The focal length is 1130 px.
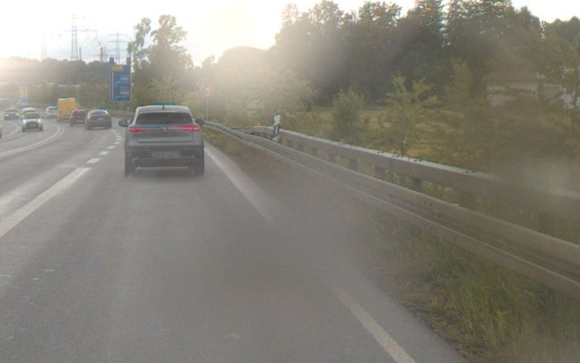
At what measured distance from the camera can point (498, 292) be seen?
9.00 m

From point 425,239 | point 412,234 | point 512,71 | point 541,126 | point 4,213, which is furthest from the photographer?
point 512,71

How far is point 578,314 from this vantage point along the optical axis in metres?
7.60

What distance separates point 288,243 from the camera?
12.6m

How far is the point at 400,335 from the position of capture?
778 cm

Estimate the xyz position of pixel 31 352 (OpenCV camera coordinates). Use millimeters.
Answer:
(-1594, 1004, 6948)

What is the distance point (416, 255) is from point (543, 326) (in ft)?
10.3

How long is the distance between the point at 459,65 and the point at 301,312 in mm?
35078

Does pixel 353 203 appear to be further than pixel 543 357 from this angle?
Yes

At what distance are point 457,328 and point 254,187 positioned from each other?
12.5 meters

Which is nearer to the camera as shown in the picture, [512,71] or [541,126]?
[541,126]

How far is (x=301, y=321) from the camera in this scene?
318 inches

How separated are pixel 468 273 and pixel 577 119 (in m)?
24.1

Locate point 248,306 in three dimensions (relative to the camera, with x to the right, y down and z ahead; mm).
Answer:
(-316, 891, 8585)

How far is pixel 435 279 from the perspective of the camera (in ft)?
34.6

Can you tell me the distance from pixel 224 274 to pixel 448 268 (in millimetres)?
2000

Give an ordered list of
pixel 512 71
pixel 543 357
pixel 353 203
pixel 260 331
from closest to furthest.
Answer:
pixel 543 357 → pixel 260 331 → pixel 353 203 → pixel 512 71

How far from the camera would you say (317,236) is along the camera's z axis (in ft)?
43.5

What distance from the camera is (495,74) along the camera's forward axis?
113ft

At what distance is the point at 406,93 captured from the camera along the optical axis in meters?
53.1

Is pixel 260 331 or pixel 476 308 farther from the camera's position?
pixel 476 308

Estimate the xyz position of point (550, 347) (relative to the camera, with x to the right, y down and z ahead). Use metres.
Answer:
(1.58, 0.96, 7.21)

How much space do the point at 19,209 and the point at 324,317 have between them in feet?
30.0
